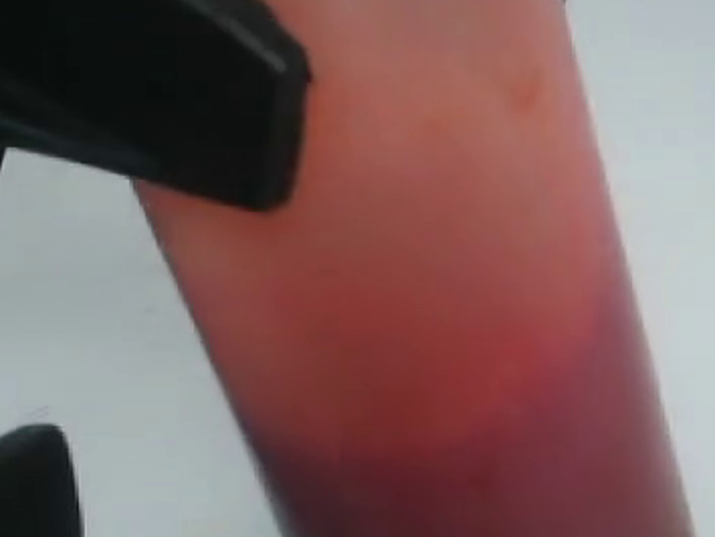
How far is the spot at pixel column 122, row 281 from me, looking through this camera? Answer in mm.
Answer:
Looks like 658 millimeters.
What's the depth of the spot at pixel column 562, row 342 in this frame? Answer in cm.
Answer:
12.3 centimeters.
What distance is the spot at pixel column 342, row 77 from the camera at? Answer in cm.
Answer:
The camera is 10.7 centimeters from the spot at pixel column 342, row 77.
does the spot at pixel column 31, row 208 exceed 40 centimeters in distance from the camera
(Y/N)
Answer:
Y
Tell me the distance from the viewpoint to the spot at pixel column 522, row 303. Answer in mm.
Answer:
That's 119 millimeters.
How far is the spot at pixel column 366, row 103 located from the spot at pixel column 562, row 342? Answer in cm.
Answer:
Close to 4.0 centimeters.
